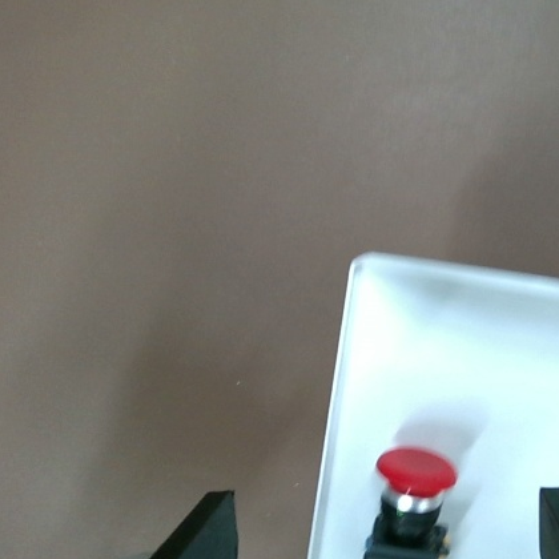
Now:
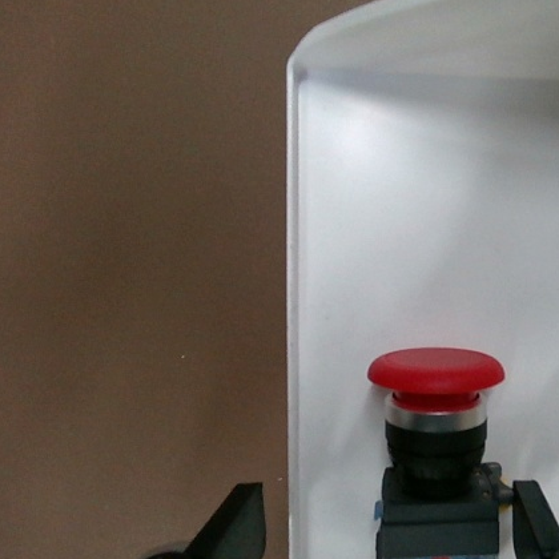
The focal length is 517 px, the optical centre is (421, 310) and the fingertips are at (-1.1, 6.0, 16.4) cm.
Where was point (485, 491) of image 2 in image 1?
[434, 543]
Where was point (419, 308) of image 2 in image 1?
[413, 431]
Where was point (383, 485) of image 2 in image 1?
[373, 529]
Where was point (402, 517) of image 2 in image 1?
[381, 550]
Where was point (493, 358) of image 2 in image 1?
[452, 471]
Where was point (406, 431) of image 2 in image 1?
[393, 504]
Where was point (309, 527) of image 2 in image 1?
[322, 543]
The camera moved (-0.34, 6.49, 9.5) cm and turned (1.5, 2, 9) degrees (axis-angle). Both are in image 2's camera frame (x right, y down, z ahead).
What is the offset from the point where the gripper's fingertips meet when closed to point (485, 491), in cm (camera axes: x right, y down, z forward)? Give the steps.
Match in image 1: (434, 543)
Lens distortion: small
Without the rotation = (434, 543) rotated by (-1.5, -2, -9) degrees = (454, 556)
Parallax in y = 556 − 491 = 65 px
Pixels from centre = 556 − 310 = 246 px
Depth = (focal length × move down − pixels from centre × move ahead) / parallax = (517 × 6.49 − 246 × 9.5) / 65 = (3355.33 − 2337) / 65 = 1018.33 / 65 = 15.7 cm
Right of the camera = (x − centre x) × depth / focal length = (485 − 421) × 15.7 / 517 = 1.9 cm
Down from the camera = (y − centre y) × depth / focal length = (491 − 310) × 15.7 / 517 = 5.5 cm
From the fingertips = (right, down, depth) − fingertips = (1.9, 5.5, 15.7) − (-1.1, 6.0, 16.4) = (3.0, -0.5, -0.7) cm
Would closing now pinch that exact spot? maybe
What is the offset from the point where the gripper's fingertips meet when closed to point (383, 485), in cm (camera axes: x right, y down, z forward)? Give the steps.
Match in image 1: (373, 529)
Lens distortion: small
Without the rotation = (373, 529) rotated by (-1.5, -2, -9) degrees = (391, 552)
Parallax in y = 552 − 485 = 67 px
Pixels from centre = 552 − 310 = 242 px
Depth = (focal length × move down − pixels from centre × move ahead) / parallax = (517 × 6.49 − 242 × 9.5) / 67 = (3355.33 − 2299) / 67 = 1056.33 / 67 = 15.8 cm
Right of the camera = (x − centre x) × depth / focal length = (383 − 421) × 15.8 / 517 = -1.2 cm
Down from the camera = (y − centre y) × depth / focal length = (485 − 310) × 15.8 / 517 = 5.3 cm
From the fingertips = (right, down, depth) − fingertips = (-1.2, 5.3, 15.8) − (-1.1, 6.0, 16.4) = (-0.1, -0.7, -0.6) cm
Would closing now pinch that exact spot? yes
